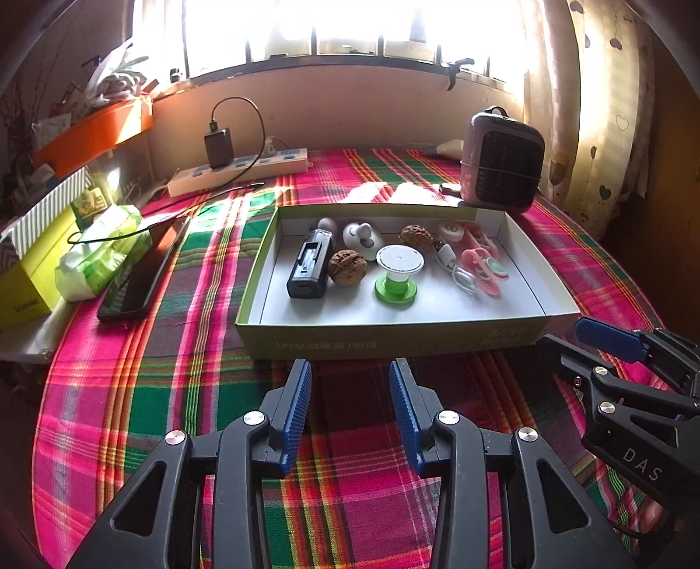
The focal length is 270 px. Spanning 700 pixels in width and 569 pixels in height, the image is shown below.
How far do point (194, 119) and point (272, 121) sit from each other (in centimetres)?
17.8

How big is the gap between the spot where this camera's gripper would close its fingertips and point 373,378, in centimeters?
3.6

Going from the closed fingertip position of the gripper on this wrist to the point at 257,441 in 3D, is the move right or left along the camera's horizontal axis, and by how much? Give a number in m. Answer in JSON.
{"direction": "left", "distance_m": 0.028}

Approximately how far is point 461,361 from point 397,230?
14.9 centimetres

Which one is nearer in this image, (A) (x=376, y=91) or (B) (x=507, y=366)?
(B) (x=507, y=366)

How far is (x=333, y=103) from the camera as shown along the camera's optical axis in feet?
1.50

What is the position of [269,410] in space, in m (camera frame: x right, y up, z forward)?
(-0.027, -0.038, 0.083)

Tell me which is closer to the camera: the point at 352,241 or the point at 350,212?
the point at 352,241

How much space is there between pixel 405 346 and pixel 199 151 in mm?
585

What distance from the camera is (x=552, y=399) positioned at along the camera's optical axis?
140mm

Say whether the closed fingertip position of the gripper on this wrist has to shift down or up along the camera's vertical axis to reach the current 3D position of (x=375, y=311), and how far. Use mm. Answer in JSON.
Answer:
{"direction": "up", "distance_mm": 25}

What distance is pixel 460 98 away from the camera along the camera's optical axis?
465 mm

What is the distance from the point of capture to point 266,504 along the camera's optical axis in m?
0.10

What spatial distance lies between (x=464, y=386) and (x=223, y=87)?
0.64m

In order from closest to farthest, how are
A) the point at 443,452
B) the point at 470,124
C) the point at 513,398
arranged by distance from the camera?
1. the point at 443,452
2. the point at 513,398
3. the point at 470,124

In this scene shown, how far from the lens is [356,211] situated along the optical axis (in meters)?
0.25

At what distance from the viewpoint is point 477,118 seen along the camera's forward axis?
0.25 metres

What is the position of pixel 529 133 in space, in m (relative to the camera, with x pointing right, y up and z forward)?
(0.225, 0.205, 0.235)

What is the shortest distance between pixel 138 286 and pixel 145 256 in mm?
68

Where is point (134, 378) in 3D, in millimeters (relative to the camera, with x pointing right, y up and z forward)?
(-163, -61, 149)

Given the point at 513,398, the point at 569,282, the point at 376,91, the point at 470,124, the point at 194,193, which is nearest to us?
the point at 513,398

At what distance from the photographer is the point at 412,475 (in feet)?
0.39

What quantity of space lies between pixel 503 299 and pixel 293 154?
1.276 ft

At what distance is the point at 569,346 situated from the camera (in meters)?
0.10

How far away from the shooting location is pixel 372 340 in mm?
151

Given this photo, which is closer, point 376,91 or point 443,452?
point 443,452

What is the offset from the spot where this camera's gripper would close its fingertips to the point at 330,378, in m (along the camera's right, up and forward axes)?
(-0.012, -0.015, 0.029)
